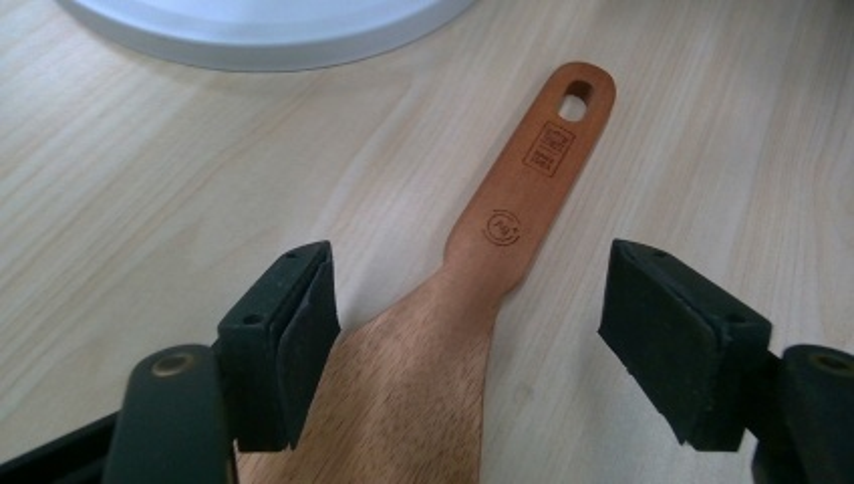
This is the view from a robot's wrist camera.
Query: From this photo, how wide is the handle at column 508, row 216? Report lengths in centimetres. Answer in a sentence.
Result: The real-world width of the handle at column 508, row 216 is close to 2.4 centimetres.
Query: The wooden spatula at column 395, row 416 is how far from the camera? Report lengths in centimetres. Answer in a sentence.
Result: The wooden spatula at column 395, row 416 is at a depth of 11.3 centimetres.
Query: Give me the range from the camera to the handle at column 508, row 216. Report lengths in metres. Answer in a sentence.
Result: The distance between the lens and the handle at column 508, row 216 is 0.133 metres.
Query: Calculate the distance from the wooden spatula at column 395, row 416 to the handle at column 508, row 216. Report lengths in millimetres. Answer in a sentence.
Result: The vector from the wooden spatula at column 395, row 416 to the handle at column 508, row 216 has a length of 65 millimetres.
